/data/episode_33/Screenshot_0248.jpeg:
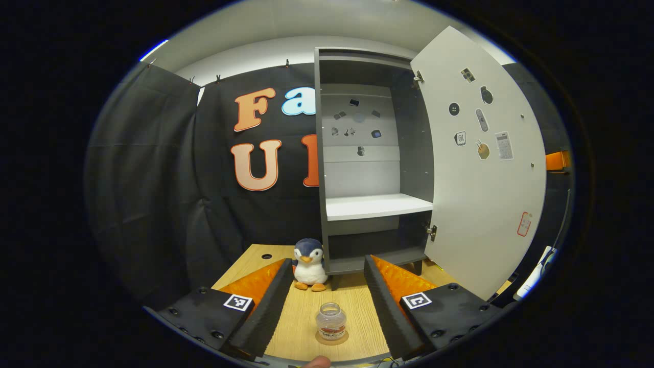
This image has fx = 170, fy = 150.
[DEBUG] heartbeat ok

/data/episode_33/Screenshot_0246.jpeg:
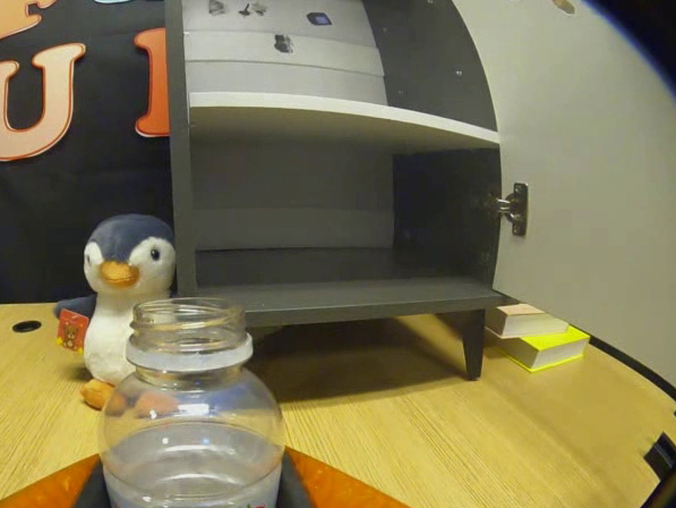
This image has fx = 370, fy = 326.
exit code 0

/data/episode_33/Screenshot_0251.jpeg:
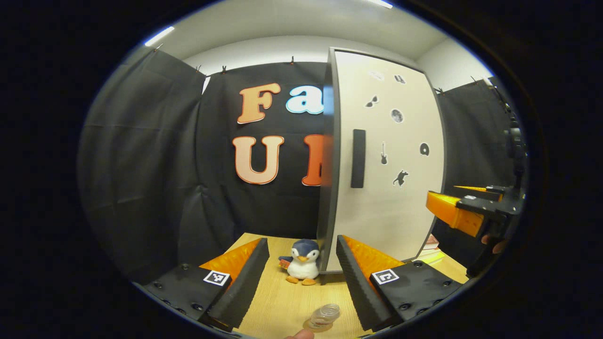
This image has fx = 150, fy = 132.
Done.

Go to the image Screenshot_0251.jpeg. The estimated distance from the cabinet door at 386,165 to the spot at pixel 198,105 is 47.7in.
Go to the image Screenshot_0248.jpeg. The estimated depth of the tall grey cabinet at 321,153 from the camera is 16.2in.
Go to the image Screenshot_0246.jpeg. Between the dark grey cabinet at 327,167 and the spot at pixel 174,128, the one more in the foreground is the spot at pixel 174,128.
